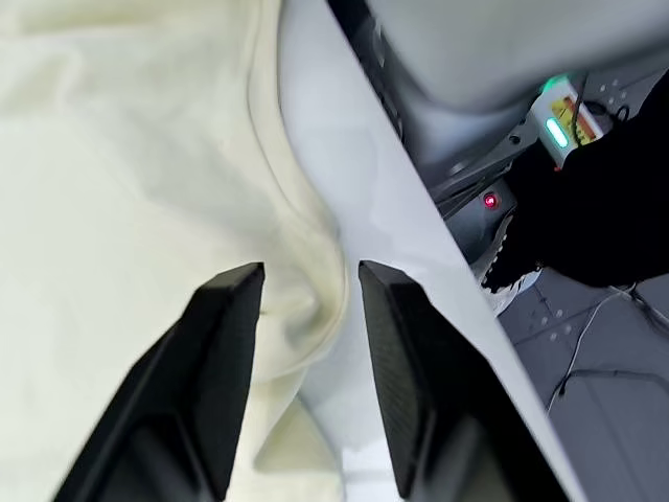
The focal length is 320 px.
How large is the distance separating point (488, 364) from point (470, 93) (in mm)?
176

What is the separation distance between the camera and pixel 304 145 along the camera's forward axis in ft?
0.637

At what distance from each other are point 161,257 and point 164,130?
72 millimetres

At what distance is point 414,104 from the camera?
19.8 centimetres

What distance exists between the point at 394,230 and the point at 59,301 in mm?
199

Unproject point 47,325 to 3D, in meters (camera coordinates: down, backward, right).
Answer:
(0.034, -0.182, -0.166)

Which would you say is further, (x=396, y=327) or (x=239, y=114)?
(x=239, y=114)

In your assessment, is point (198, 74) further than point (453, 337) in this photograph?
Yes

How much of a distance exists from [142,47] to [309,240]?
0.153 m

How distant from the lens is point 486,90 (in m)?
0.177

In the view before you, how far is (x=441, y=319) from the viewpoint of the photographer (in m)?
0.066

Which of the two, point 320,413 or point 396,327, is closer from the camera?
point 396,327

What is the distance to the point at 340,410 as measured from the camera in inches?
5.98

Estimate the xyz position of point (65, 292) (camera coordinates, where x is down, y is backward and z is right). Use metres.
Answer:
(0.015, -0.185, -0.157)

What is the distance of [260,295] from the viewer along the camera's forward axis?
3.81 inches

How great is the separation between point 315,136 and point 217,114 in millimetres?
57

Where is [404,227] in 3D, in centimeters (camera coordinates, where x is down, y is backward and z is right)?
(-2.2, -17.5, 3.9)

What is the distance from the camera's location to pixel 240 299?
7.8 cm

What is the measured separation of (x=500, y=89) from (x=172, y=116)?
183mm

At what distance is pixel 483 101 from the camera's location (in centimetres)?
18.5

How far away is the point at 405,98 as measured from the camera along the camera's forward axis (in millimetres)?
200

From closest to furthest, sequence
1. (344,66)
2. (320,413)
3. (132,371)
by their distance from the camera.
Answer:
1. (132,371)
2. (320,413)
3. (344,66)

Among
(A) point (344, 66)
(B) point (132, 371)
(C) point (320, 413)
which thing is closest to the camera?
(B) point (132, 371)
